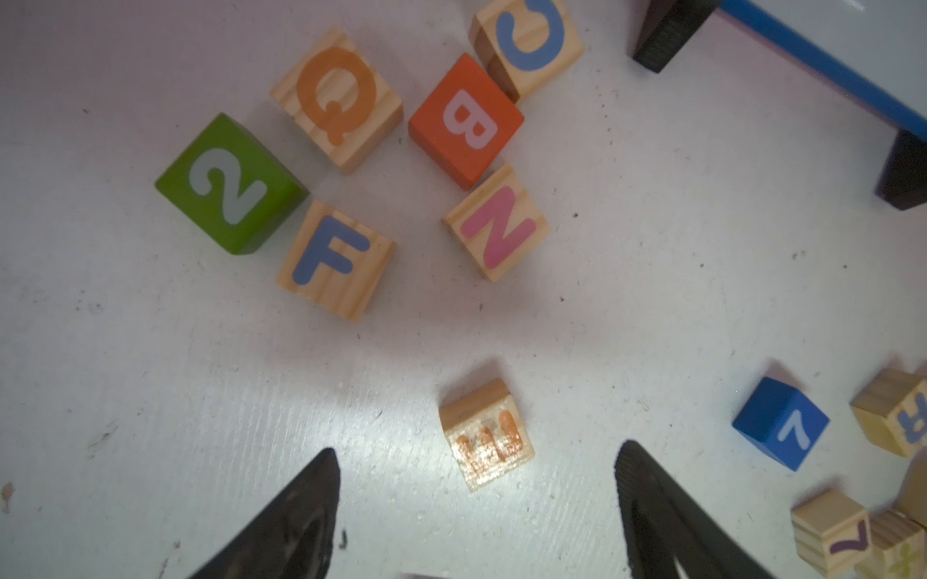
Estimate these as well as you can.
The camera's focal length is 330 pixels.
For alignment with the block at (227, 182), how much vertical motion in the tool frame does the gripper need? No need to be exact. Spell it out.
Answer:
three inches up
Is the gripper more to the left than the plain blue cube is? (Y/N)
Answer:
Y
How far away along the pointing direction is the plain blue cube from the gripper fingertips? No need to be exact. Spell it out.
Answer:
two inches
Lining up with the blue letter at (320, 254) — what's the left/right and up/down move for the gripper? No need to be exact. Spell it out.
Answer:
two inches left, two inches up
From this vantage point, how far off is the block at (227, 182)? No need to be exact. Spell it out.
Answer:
four inches
